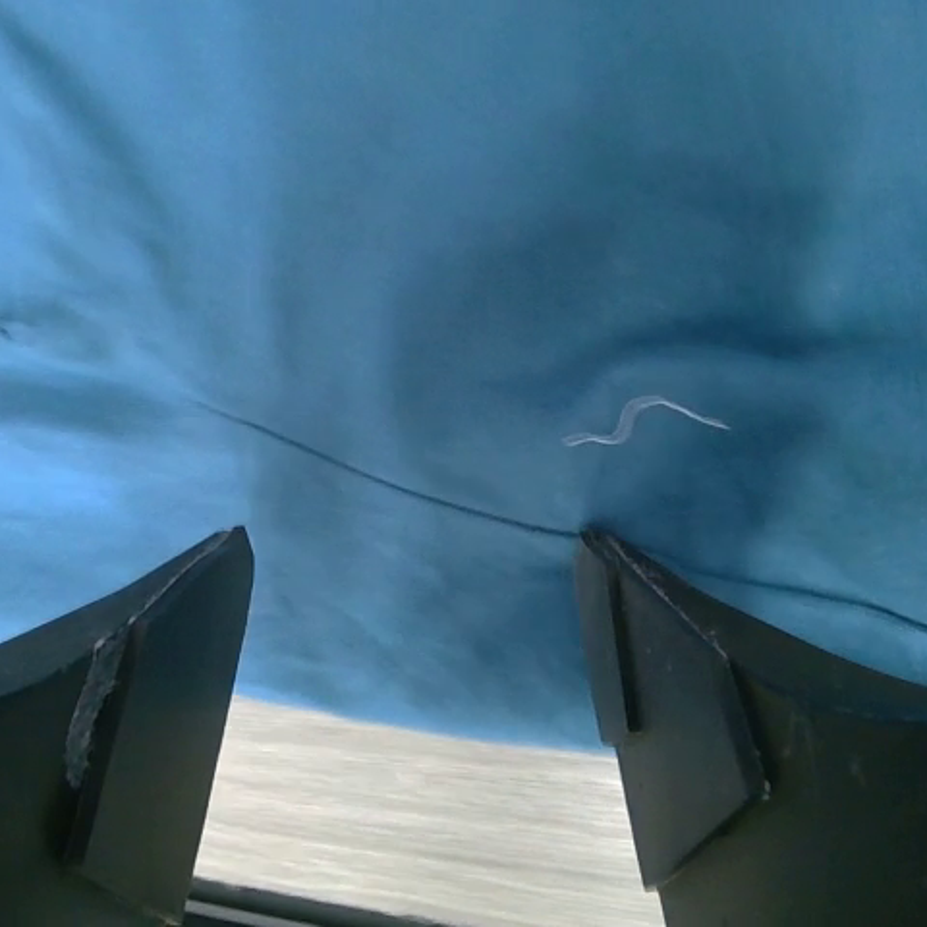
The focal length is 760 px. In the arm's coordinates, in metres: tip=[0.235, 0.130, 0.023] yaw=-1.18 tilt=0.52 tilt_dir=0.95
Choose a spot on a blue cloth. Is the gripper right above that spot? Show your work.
Blue cloth: at (298, 271)
Where the gripper would land: (421, 540)
Gap right in the image ≈ -0.025 m
Gap up in the image ≈ 0.052 m
Image right, in the arm's axes = (cos(yaw), sin(yaw)) = (cos(-1.18), sin(-1.18)) = (0.381, -0.925)
Image up, in the arm's axes = (-sin(yaw), cos(yaw)) = (0.925, 0.381)
Move = gap right × image right + gap up × image up = -0.025 × (0.381, -0.925) + 0.052 × (0.925, 0.381) = (0.039, 0.043) m
New position = tip + move = (0.235, 0.130) + (0.039, 0.043) = (0.274, 0.173) m
Distance to move = √(0.039² + 0.043²) = 0.058 m
Lined up (within 0.02 m)? 0.058 ≥ 0.02, so no
